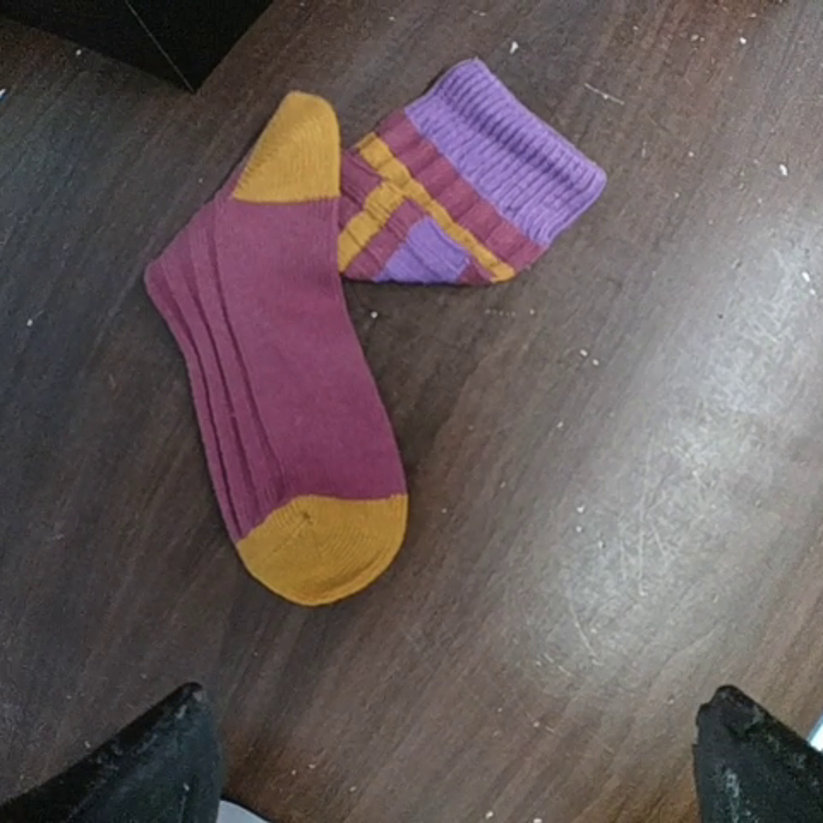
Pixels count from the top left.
Prompt: in this photo, which way does the striped sock at (462, 189) have to slide to end up at the argyle sock at (306, 470): right or left?
Response: left

Prompt: Should the gripper move up or down in the image if it needs to get away from the striped sock at (462, 189)?
Response: down

Prompt: Is advancing the gripper 40 cm too little to take its fingertips up to the striped sock at (462, 189)? Yes or no?
Response: no

Prompt: Say whether the striped sock at (462, 189) appears up or down from the argyle sock at (306, 470) in the image.
Response: up

